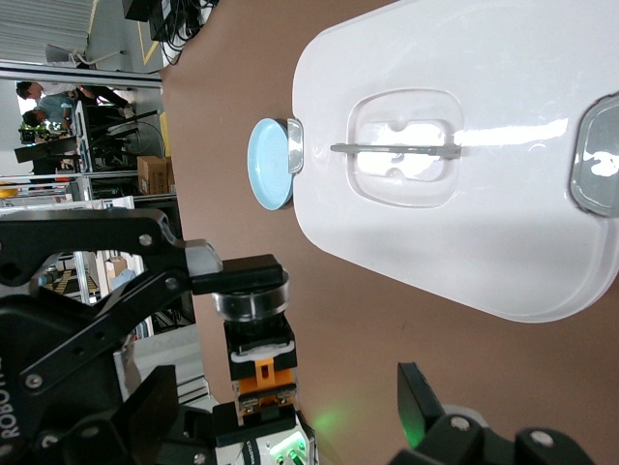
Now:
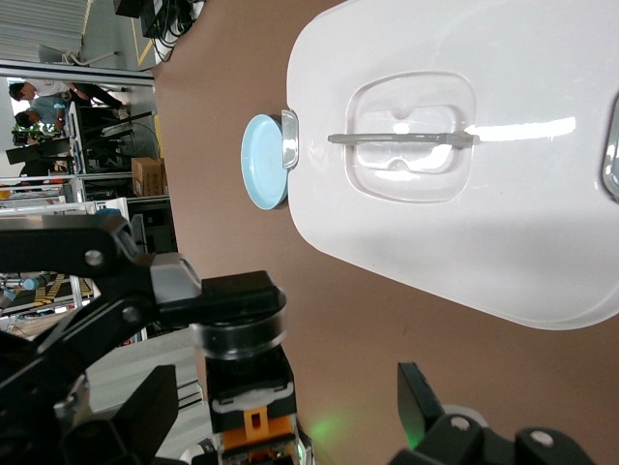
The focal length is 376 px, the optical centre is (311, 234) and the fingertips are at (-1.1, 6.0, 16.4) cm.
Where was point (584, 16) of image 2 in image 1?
[554, 48]
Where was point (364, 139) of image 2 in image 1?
[363, 149]
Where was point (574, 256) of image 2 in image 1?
[549, 256]
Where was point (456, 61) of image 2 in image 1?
[445, 81]
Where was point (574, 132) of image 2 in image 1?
[546, 148]
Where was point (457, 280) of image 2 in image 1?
[449, 278]
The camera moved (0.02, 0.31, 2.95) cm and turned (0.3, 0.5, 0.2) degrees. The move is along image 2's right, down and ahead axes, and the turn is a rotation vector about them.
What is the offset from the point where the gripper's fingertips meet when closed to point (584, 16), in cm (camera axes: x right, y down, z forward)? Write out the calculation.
Match in image 1: (554, 48)
Lens distortion: small
Corrected for the turn = (554, 48) rotated by (-0.3, -0.5, -0.2) degrees = (548, 51)
Shift in x = 548 - 584 = -36 px
Pixels from centre = 548 - 311 = 237 px
Depth = (focal length * move right - pixels from centre * move ahead) / shift = (376 * 0.02 - 237 * 2.95) / (-36) = (7.52 - 699.15) / (-36) = -691.63 / (-36) = 19.2 cm
Right of the camera ~ 14.1 cm
Down from the camera ~ -11.2 cm
Offset = (right, down, depth) - fingertips = (14.1, -11.2, 19.2) - (-1.1, 6.0, 16.4) = (15.2, -17.2, 2.8) cm
Would closing now pinch that exact spot? no
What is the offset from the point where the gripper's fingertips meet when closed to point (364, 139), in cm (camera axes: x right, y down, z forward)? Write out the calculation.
Match in image 1: (363, 149)
Lens distortion: small
Corrected for the turn = (363, 149) rotated by (-0.3, -0.5, -0.2) degrees = (359, 151)
Shift in y = 151 - 139 = 12 px
Pixels from centre = 151 - 234 = -83 px
Depth = (focal length * move down - pixels from centre * move ahead) / shift = (376 * 0.31 - (-83) * 2.95) / 12 = (116.56 - (-244.85)) / 12 = 361.41 / 12 = 30.1 cm
Right of the camera = (x - centre x) * depth / focal length = (364 - 311) * 30.1 / 376 = 4.2 cm
Down from the camera = (y - centre y) * depth / focal length = (139 - 234) * 30.1 / 376 = -7.6 cm
Offset = (right, down, depth) - fingertips = (4.2, -7.6, 30.1) - (-1.1, 6.0, 16.4) = (5.3, -13.6, 13.7) cm
Would closing now pinch that exact spot? no
